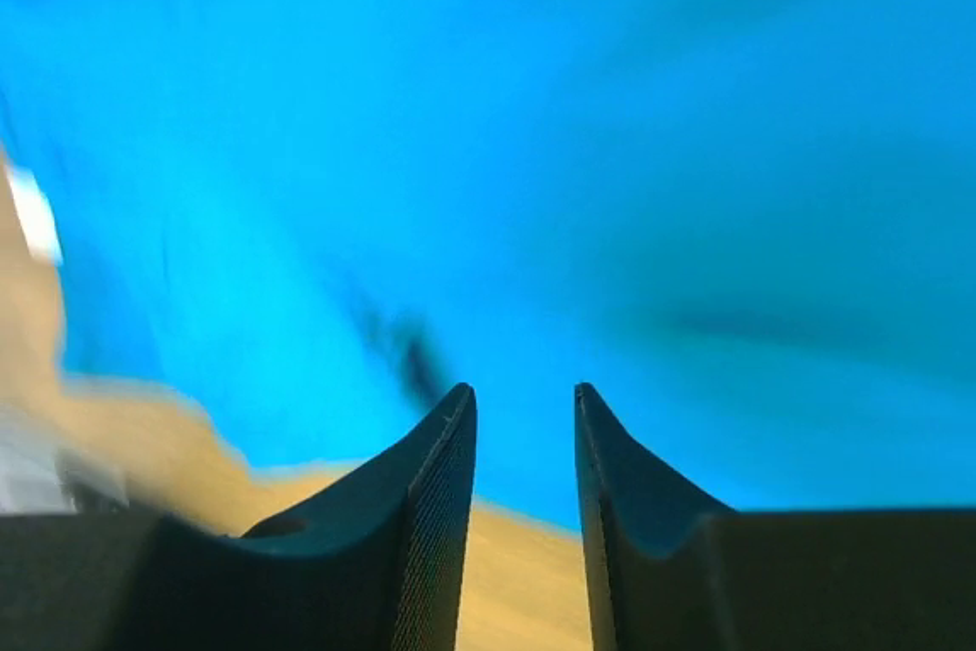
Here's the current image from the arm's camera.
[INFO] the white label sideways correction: left: 10.1 inches
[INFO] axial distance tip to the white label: 7.0 inches
